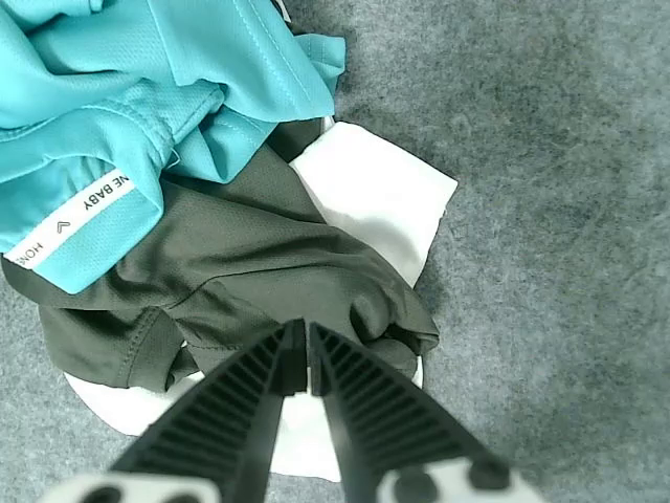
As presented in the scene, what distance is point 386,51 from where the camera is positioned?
9.35 inches

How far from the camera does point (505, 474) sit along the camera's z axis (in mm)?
76

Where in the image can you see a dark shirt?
(242, 262)

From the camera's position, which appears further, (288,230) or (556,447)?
(556,447)

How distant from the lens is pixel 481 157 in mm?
239

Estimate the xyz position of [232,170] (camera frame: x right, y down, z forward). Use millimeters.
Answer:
(-43, -35, 203)

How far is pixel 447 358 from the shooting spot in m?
0.25

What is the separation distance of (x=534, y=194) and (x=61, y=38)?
213mm

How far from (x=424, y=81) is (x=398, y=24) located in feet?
0.10

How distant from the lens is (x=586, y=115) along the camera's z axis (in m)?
0.23

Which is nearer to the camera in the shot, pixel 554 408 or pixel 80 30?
pixel 80 30

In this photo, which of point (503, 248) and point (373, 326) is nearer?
point (373, 326)

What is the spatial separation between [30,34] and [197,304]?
0.402 feet

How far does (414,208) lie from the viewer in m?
0.23

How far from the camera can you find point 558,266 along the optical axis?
0.24 meters

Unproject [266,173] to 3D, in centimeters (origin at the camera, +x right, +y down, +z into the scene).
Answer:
(-3.0, -3.5, 20.8)

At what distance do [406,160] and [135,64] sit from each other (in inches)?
4.78

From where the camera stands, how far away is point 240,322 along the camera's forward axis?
0.748 feet
